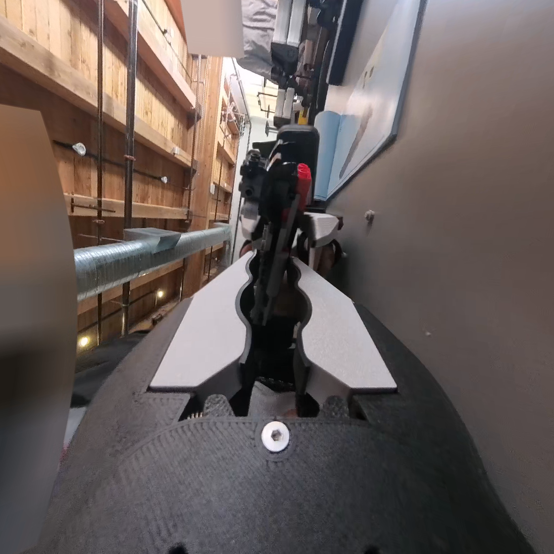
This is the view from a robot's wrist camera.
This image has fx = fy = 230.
lens-to-light blue roll at column 329, row 150 distance: 35 cm
the open booklet at column 377, row 99 distance to camera: 20 cm
sensor-to-surface at column 380, row 85 distance: 20 cm
